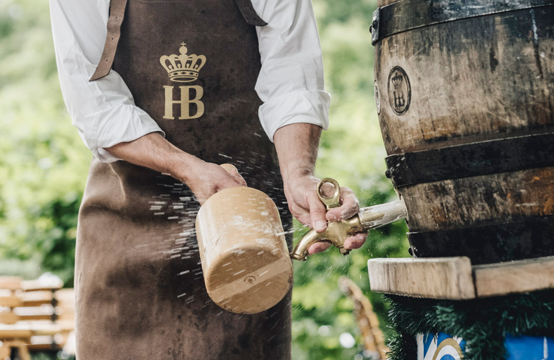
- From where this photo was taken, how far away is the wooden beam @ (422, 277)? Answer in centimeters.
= 162.8
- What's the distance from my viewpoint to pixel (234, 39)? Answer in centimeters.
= 207.9
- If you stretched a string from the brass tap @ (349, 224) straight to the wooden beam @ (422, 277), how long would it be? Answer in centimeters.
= 20.8
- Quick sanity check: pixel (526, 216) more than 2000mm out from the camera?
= no
